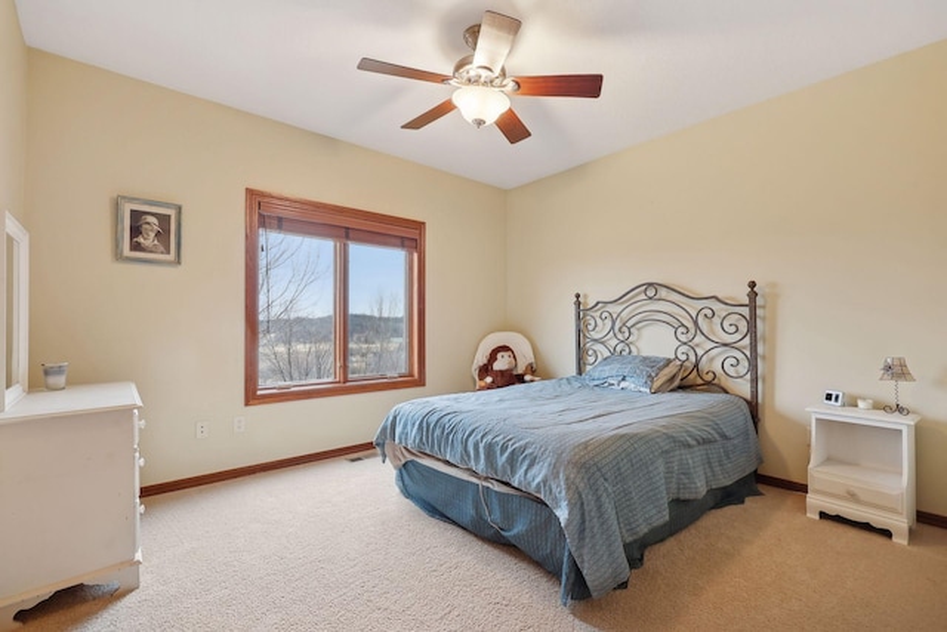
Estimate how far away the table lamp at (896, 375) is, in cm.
226.0
